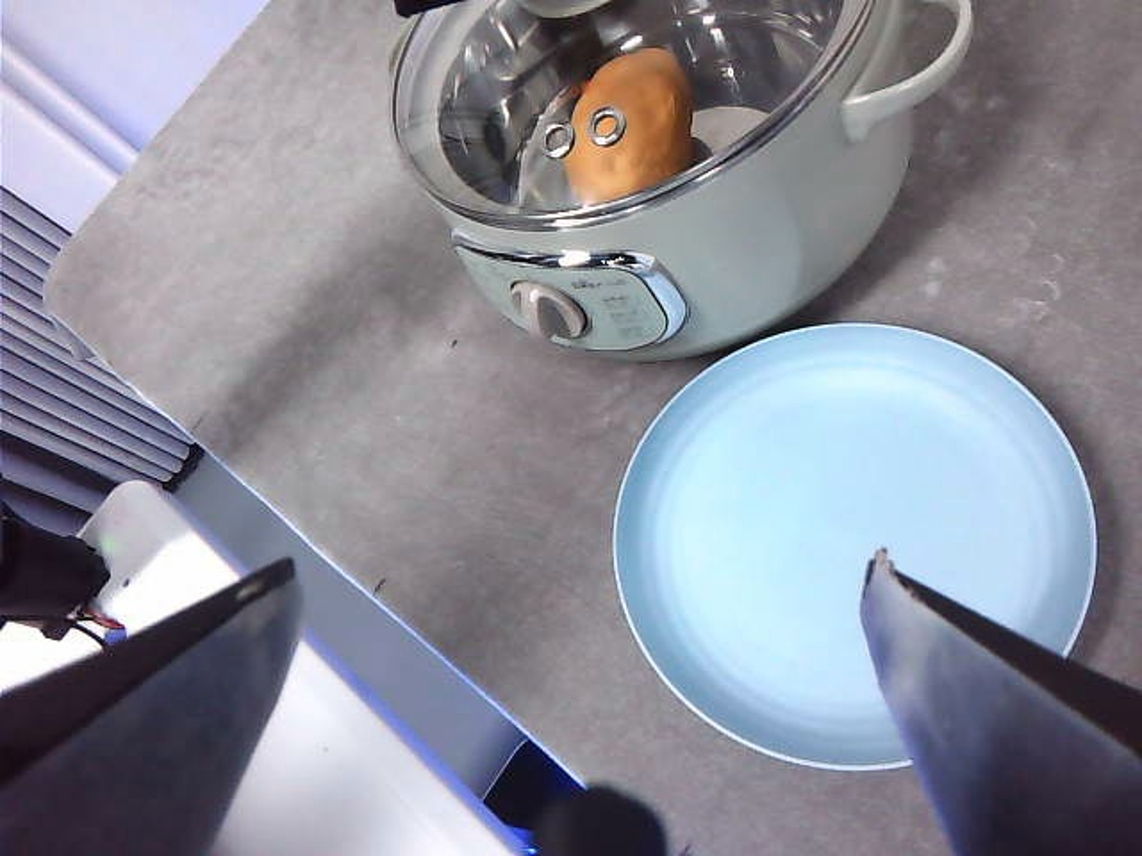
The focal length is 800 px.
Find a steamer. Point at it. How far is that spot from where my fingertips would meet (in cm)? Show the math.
Where the fingertips would meet: pixel (584, 580), depth ≈ 13.4 cm
Steamer: pixel (768, 213), depth ≈ 34.4 cm
Forward = object depth - fingertip depth = 34.4 - 13.4 = 21.0 cm
Right of the fingertips ≈ 7.8 cm
Down from the fingertips ≈ -11.7 cm
Distance = √(forward² + right² + down²) = √(21.0² + 7.8² + (-11.7)²) = 25.3 cm
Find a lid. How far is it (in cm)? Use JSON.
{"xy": [482, 107], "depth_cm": 45.4}
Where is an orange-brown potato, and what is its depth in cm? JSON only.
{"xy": [628, 122], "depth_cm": 38.9}
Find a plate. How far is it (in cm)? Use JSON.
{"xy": [855, 519], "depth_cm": 36.9}
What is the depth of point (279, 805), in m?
0.42
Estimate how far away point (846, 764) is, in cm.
31.5
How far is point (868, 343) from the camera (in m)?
0.39
